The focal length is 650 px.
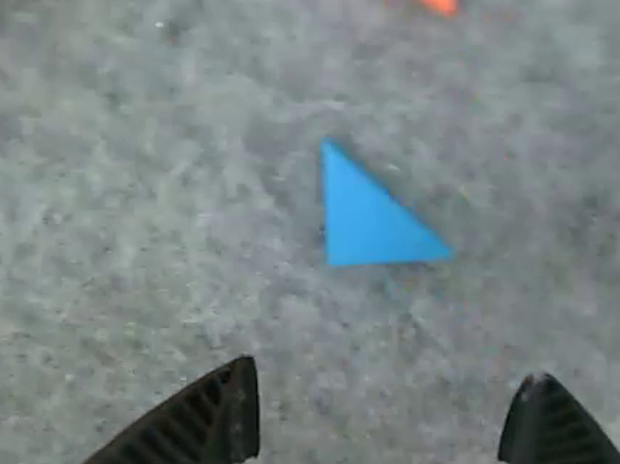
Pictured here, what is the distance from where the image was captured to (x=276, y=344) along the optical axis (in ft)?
0.64

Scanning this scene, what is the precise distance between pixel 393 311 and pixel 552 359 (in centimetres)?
5.6

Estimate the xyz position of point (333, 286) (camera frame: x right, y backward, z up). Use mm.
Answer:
(7, -191, -16)

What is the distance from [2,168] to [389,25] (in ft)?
0.35

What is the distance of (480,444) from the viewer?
0.21m

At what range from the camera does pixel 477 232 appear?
19.0 cm

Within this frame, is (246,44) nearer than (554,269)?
Yes

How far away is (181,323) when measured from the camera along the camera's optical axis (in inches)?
7.44

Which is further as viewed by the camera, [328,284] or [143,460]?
[328,284]

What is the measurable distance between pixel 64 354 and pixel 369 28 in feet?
0.41

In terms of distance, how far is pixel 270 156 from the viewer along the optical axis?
17.7 cm

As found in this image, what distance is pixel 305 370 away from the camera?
0.20 metres

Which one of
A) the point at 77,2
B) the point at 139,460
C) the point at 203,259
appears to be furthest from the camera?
the point at 203,259

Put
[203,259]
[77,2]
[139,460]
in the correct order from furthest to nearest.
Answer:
[203,259] > [77,2] > [139,460]

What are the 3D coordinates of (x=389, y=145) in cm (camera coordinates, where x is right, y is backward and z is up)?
(2.2, -17.9, 2.4)

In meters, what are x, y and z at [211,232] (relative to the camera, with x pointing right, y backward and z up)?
(-0.027, -0.182, 0.000)

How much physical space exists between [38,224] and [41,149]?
0.067ft

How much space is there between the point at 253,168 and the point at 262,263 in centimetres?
2.8

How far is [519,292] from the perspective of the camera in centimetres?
19.8

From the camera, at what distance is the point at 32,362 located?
18.7 centimetres

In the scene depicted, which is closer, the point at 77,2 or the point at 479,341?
the point at 77,2

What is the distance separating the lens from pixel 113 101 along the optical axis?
16.9 centimetres

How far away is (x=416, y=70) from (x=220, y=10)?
5.2 centimetres
